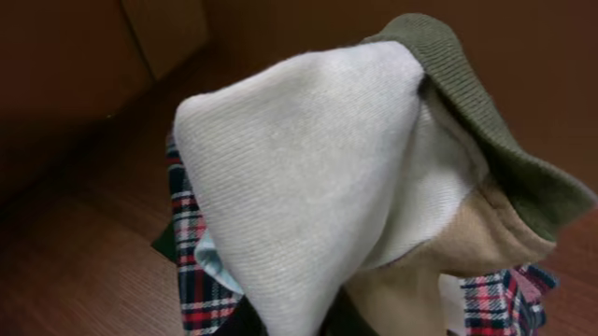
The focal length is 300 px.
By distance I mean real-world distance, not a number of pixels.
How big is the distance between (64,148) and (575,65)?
1.622 ft

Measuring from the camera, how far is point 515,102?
288 millimetres

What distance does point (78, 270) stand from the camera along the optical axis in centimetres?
27.0

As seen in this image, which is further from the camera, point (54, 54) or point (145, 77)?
point (145, 77)

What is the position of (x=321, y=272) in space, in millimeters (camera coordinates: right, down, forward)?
(5, 23, 68)

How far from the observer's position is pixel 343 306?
65 millimetres

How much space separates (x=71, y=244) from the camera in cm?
28.2

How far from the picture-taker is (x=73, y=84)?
1.032 feet

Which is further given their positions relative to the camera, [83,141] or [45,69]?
[83,141]

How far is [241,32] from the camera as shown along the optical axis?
408 millimetres

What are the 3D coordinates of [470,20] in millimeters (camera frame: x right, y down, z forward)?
(144, -127, 255)

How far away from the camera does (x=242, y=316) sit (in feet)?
0.20

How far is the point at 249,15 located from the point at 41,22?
21.2 centimetres

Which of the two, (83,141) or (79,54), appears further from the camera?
(83,141)

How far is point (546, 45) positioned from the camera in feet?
0.79

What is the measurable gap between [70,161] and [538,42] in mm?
464

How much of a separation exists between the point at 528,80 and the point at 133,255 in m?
0.39
